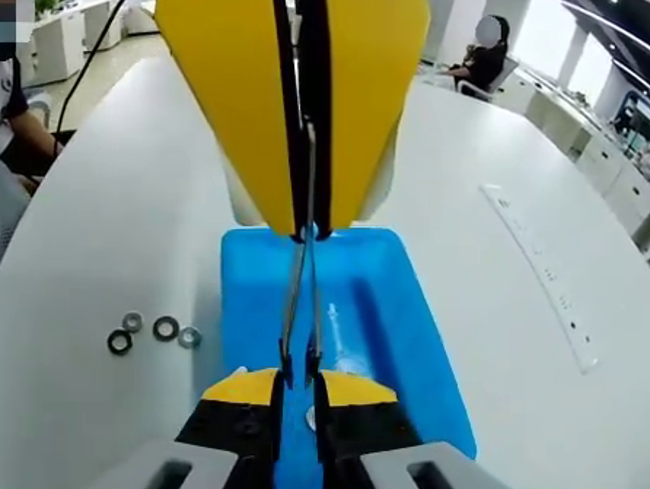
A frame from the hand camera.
How far into the scene is the spot at x=443, y=189, counting from the camera, in mm? A rough figure will do.
375 mm
How far into the scene is the spot at x=510, y=276, counting from the camera, in mm? A rough figure will do.
296 mm
How far into the scene is the spot at x=372, y=245, counting from the camera, in mm? A rough figure will do.
221 mm
How far into the scene is the spot at x=273, y=291, counting from the camera, in mm? A rough figure will do.
221 mm
How far into the scene is the spot at x=451, y=424, counting from the camera, in mm? A rough figure will do.
141 mm
